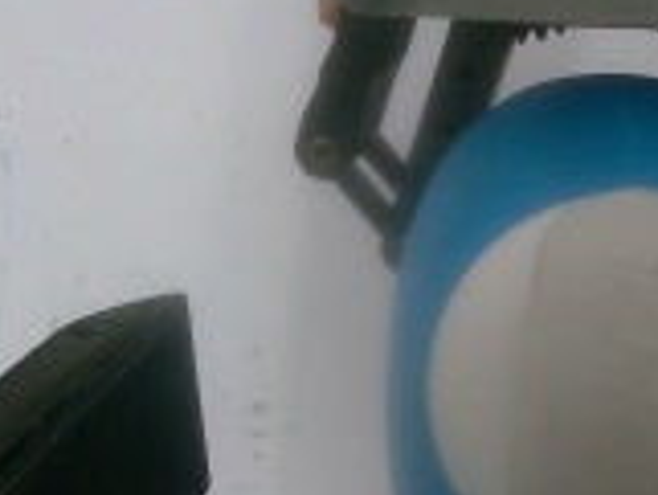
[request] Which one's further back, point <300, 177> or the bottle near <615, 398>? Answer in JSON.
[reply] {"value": "point <300, 177>"}
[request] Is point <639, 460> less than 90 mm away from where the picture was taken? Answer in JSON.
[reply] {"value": true}
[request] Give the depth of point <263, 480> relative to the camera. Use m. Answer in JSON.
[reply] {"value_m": 0.37}
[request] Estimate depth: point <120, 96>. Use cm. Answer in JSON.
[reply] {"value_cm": 41}
